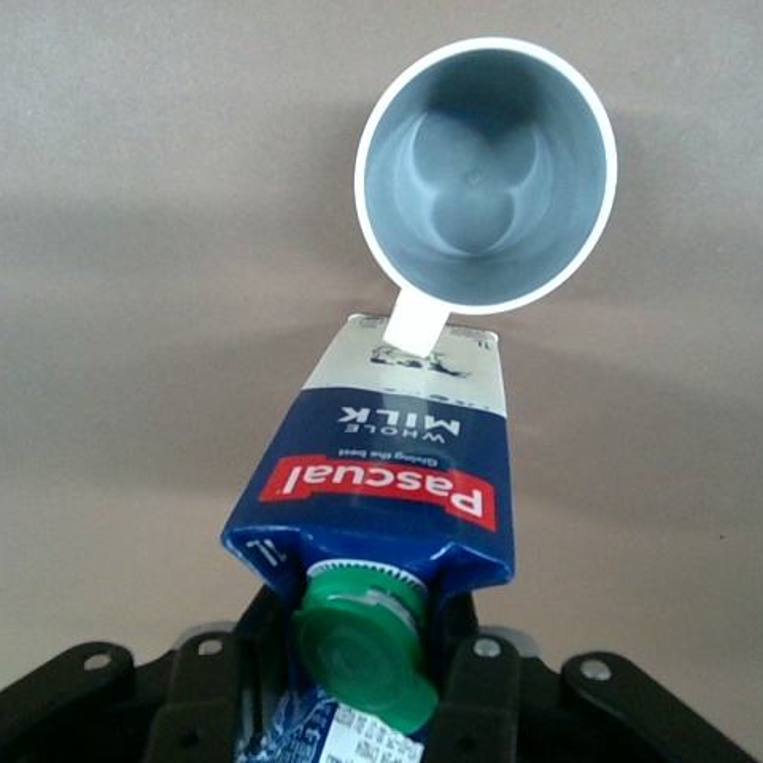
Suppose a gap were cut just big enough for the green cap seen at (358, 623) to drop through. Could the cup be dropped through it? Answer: no
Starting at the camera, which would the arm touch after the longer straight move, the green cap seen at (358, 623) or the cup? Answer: the cup
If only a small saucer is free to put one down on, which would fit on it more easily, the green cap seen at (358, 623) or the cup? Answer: the green cap
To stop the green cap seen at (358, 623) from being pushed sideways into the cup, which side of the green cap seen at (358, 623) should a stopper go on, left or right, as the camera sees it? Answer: right
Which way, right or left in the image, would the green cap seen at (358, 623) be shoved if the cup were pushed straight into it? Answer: left
